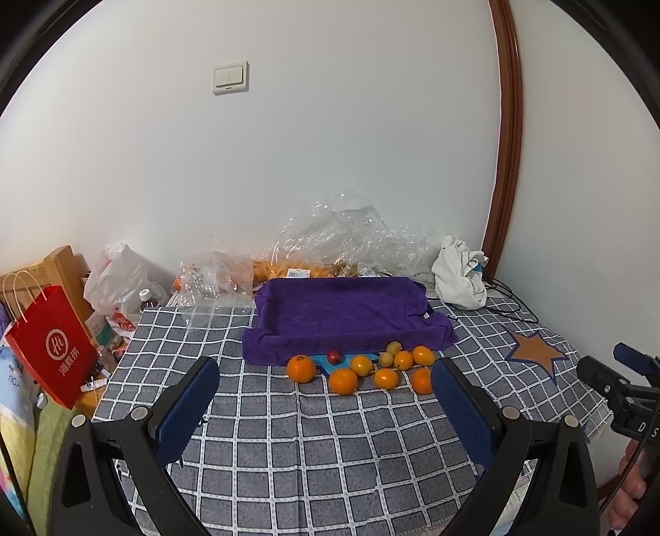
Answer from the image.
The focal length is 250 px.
1. Quick one: depth of the checked cloth located at (289, 433)? (Unit: millimetres) Just the number.
275
2. Which object, the white rag located at (460, 274) or the spot at pixel (295, 483), has more distance to the camera?
white rag located at (460, 274)
3. How far from the camera would you say the spot at pixel (324, 484) is? (Unit: millimetres) Just the number.
218
4. Can you tell how far the purple towel-lined tray located at (342, 313) is from the camera? (Unit: millimetres) Just the number.
518
5. How far off is the checked cloth located at (289, 433) from the purple towel-lined tray located at (342, 313)? (Unit: millimetres) Just the number.
286
6. Which is the far one, the spot at pixel (472, 453) or the spot at pixel (168, 197)?
spot at pixel (168, 197)
